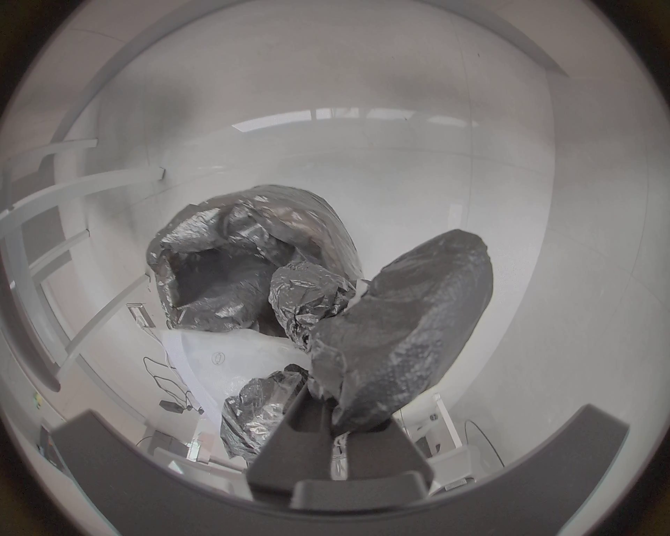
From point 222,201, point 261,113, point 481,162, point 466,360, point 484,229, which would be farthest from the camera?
point 466,360

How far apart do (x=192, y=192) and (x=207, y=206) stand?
338 mm

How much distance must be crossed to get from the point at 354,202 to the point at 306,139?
165mm

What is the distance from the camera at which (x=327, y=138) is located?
1.028ft

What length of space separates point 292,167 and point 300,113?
113 mm

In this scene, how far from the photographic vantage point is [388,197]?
379 millimetres

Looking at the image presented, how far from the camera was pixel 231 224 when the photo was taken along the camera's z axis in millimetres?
122

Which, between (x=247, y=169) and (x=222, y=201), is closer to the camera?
(x=222, y=201)

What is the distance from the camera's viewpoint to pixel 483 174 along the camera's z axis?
0.36 metres

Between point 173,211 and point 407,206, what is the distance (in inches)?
22.35

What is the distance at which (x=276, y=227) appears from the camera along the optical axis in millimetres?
127

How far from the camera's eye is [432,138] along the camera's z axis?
32.0 centimetres

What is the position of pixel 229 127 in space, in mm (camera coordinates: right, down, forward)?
(-216, -288, 280)

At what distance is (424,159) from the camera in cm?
34.3

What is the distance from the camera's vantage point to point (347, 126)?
0.30 metres

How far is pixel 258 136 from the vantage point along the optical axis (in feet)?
0.98

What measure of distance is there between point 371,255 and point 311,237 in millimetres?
327

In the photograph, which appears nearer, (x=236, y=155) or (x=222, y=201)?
(x=222, y=201)

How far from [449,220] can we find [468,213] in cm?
6.6

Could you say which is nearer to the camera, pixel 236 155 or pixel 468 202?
pixel 236 155

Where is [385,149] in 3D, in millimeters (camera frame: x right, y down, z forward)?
(107, -248, 331)

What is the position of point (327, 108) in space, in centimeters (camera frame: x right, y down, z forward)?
(-1.5, -31.6, 28.4)

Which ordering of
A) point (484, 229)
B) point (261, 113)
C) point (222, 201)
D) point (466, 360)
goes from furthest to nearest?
point (466, 360)
point (484, 229)
point (261, 113)
point (222, 201)
